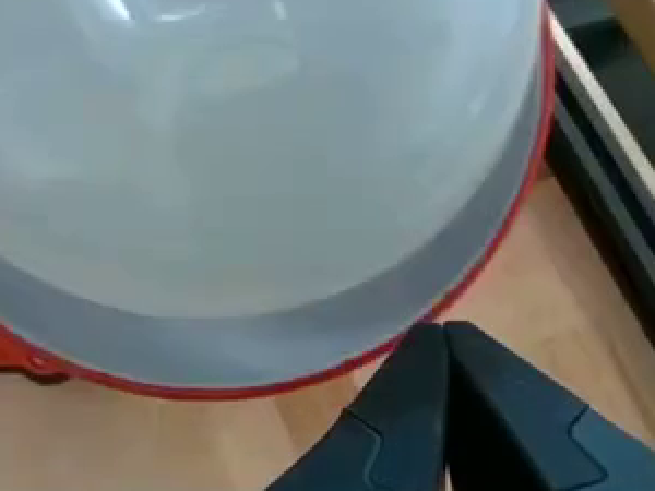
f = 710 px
Which has more distance from the camera: the spot at pixel [544, 481] or the spot at pixel [186, 428]?

the spot at pixel [186, 428]

In this picture, how far from the camera is the spot at pixel [123, 123]? Answer in cm.

about 9.9 centimetres

how far away is the spot at pixel [123, 123] from the spot at pixel [544, 481]
Answer in cm.

about 7.1 centimetres

Quick one: depth of the spot at pixel [31, 118]? Answer in cm.

about 10.0 centimetres

